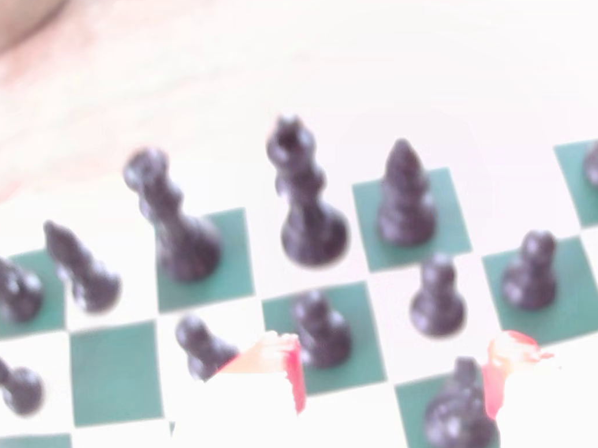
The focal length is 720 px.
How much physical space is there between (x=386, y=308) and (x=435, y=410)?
0.145ft

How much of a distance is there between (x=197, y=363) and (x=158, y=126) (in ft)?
0.363

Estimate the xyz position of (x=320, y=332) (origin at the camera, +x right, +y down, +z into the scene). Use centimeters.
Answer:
(0.6, 3.3, 21.7)

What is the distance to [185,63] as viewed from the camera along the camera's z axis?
11.98 inches

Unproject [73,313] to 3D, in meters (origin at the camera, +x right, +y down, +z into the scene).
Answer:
(-0.087, 0.033, 0.251)

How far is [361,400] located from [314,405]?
0.050 feet

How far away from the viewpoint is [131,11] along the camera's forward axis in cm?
33.0

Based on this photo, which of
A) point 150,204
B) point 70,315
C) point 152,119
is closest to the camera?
point 150,204

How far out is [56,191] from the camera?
281 millimetres

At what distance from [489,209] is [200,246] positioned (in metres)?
0.102

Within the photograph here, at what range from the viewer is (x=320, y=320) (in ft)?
0.686

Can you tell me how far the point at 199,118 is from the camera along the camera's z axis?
287mm

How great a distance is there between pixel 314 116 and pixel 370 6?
2.58 inches

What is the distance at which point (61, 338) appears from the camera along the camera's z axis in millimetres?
247

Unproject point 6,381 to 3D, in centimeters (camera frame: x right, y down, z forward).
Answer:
(-10.7, 5.5, 22.3)

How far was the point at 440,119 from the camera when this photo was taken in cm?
26.7

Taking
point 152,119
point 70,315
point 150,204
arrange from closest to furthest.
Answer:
1. point 150,204
2. point 70,315
3. point 152,119

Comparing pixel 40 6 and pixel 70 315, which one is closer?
pixel 70 315

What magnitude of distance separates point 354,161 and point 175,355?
0.320ft

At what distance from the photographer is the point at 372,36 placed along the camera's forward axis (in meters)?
0.294

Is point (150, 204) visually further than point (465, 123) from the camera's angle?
No

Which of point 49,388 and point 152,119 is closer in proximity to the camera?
point 49,388

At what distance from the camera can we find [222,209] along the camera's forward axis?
0.263 meters
